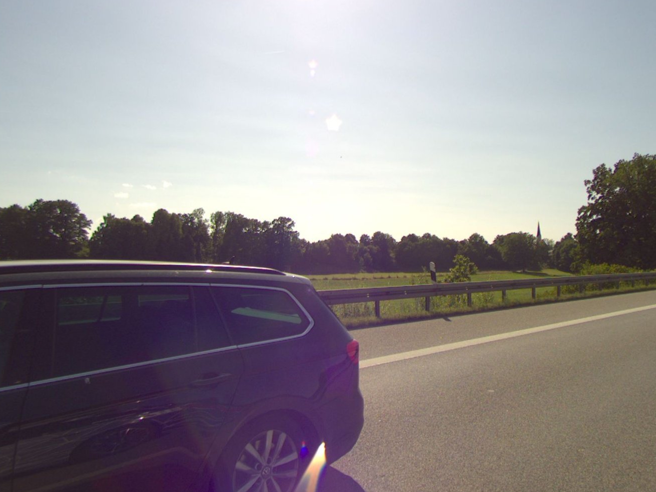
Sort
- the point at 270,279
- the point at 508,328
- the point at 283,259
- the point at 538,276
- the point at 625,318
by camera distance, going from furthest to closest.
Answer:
1. the point at 538,276
2. the point at 625,318
3. the point at 508,328
4. the point at 283,259
5. the point at 270,279

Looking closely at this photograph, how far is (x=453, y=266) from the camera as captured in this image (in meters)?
28.0

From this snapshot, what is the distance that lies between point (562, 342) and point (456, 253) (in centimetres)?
2027

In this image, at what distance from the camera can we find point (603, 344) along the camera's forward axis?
27.3ft

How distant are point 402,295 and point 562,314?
159 inches

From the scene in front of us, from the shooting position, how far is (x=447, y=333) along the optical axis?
924 cm

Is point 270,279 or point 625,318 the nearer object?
point 270,279

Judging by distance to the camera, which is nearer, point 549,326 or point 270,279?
point 270,279

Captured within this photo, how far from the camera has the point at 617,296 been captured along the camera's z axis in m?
18.0

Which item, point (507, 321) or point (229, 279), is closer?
point (229, 279)

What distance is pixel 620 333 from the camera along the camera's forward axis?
9.60 metres

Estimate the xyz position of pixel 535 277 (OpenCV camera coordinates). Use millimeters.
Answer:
(6715, 997, 16359)

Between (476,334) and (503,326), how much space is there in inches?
59.1

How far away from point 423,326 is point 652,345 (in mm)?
3815

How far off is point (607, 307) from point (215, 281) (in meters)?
14.4

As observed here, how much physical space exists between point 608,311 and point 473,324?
491 cm

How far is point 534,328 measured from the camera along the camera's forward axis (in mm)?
10409

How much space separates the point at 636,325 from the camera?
10.7 m

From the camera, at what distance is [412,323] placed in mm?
10615

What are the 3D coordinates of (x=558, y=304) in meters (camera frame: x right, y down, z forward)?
(6.78, 1.66, 14.93)

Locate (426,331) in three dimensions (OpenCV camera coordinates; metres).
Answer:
(1.86, 1.56, 9.48)

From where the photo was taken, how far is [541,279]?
661 inches

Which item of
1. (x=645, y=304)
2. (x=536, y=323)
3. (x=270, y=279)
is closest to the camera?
(x=270, y=279)
